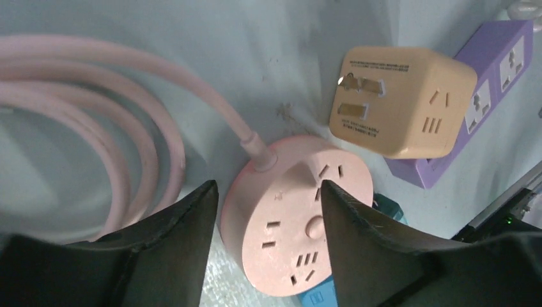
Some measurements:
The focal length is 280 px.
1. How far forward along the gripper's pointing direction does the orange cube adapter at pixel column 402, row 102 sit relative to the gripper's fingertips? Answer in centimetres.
roughly 2.6 cm
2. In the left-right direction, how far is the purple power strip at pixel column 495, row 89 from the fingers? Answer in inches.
right 7.5 in
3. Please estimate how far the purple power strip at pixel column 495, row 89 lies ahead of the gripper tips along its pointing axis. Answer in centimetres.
roughly 10.4 cm
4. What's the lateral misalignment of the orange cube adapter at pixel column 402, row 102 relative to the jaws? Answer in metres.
right 0.068 m
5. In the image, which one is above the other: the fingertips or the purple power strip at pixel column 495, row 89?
the purple power strip at pixel column 495, row 89
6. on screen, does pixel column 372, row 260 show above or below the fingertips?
below
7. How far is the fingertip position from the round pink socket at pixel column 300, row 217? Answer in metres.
roughly 0.027 m
